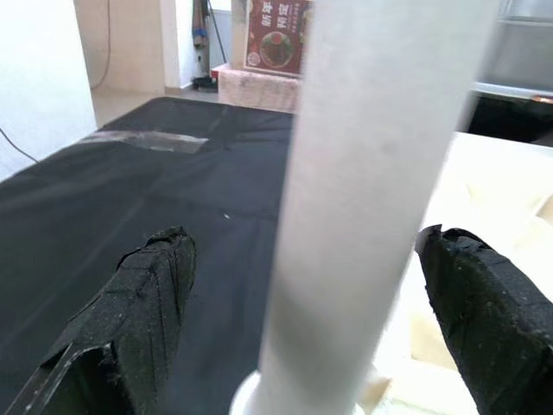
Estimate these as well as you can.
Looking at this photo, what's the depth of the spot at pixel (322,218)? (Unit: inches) 3.4 inches
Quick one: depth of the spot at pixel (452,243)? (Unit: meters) 0.089 meters
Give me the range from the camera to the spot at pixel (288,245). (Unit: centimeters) 10.0 centimeters
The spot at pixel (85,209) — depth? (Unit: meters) 0.331 meters
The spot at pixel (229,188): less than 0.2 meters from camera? No
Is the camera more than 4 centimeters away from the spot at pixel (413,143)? Yes
